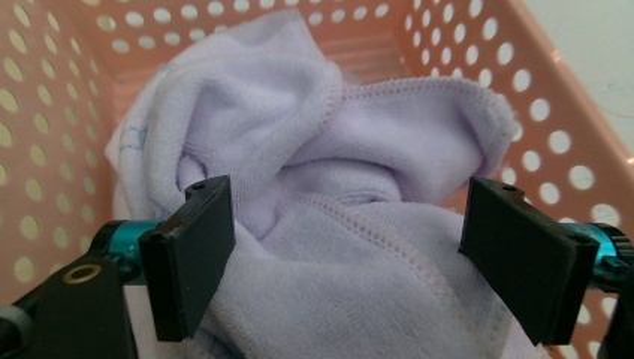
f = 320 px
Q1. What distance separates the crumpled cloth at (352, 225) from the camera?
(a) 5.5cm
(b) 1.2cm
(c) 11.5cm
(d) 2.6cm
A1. (c)

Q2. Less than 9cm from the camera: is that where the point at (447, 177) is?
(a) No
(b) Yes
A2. (a)

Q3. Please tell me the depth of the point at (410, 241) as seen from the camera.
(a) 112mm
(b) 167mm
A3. (a)

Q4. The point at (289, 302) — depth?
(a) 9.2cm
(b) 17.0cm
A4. (a)

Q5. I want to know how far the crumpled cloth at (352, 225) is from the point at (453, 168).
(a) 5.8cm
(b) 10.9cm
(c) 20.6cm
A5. (a)

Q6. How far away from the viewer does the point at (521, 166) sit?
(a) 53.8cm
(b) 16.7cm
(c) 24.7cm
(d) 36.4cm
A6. (b)

